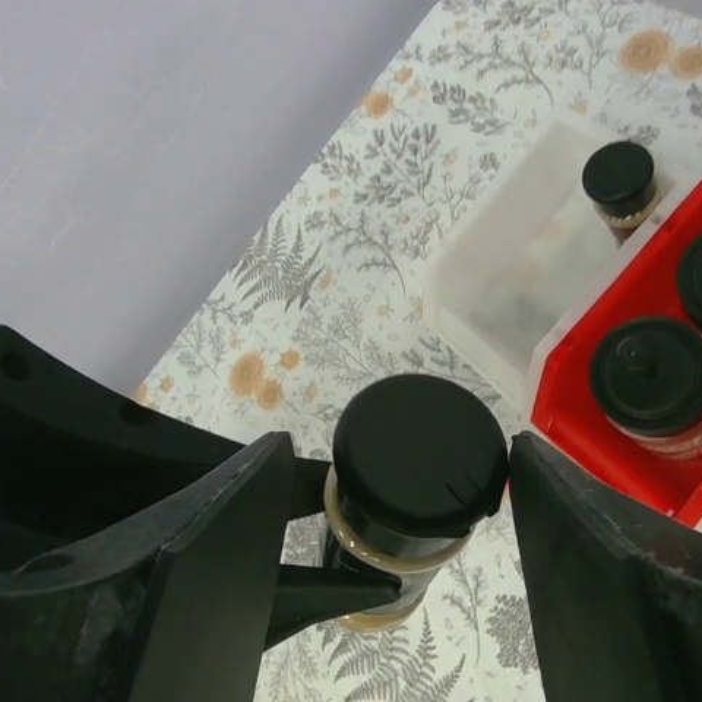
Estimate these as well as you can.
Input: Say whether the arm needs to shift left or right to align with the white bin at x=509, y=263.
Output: right
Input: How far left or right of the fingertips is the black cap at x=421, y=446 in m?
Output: right: 0.005
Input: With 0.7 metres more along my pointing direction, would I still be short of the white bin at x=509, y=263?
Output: no
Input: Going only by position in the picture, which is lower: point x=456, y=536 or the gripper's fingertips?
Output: point x=456, y=536
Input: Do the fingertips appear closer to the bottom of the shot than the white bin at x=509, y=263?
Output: yes
